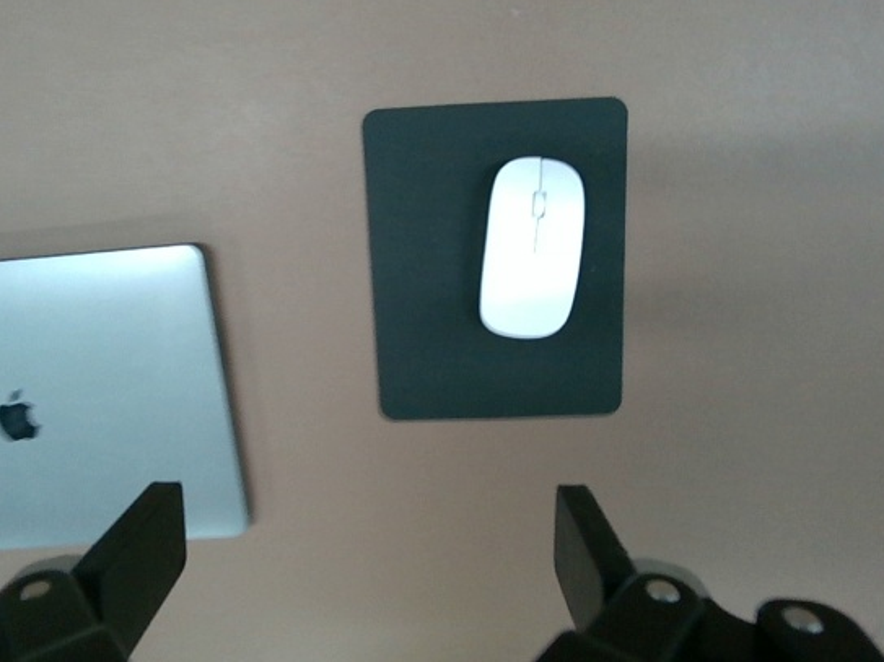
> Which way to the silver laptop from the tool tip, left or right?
left
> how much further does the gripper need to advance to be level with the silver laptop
approximately 26.4 cm
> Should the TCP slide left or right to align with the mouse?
right
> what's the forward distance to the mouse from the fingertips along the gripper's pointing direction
approximately 22.1 cm
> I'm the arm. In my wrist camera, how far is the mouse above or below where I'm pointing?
up: 8.2 cm
